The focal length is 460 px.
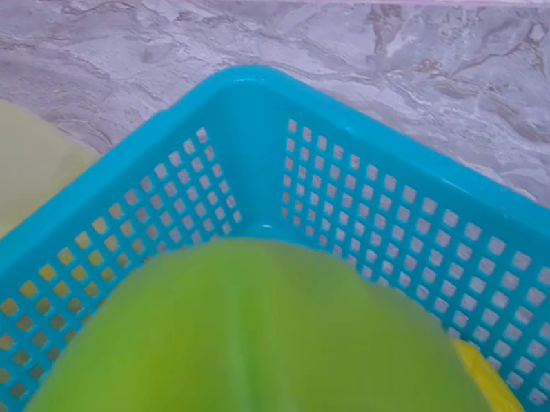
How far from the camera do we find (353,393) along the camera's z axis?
0.280ft

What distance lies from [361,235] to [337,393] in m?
0.201

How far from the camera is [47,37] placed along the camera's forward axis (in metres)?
0.488

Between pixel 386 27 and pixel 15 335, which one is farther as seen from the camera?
pixel 386 27

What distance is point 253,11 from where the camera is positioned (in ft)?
1.568

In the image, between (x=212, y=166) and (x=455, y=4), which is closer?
(x=212, y=166)

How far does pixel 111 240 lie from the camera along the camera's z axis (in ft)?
0.830

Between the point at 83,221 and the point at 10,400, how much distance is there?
9.0 cm

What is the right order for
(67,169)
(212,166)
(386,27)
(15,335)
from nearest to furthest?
(15,335) → (67,169) → (212,166) → (386,27)

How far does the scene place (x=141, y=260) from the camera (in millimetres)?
274

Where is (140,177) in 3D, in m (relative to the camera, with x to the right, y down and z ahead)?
(-0.074, -0.016, 0.251)

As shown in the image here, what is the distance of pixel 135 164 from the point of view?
9.67 inches

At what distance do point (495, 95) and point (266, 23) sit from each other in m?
0.225

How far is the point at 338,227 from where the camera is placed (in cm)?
28.8

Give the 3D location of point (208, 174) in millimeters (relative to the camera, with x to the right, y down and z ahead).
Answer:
(-42, -20, 287)

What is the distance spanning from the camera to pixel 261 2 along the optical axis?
1.590 ft

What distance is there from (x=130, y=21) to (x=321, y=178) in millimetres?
336

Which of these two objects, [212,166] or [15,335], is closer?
[15,335]

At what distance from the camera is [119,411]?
74 millimetres

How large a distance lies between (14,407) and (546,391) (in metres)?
0.260

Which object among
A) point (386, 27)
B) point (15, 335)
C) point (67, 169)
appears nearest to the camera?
point (15, 335)

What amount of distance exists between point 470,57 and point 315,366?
0.394m

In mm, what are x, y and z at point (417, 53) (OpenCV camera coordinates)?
(130, -133, 419)
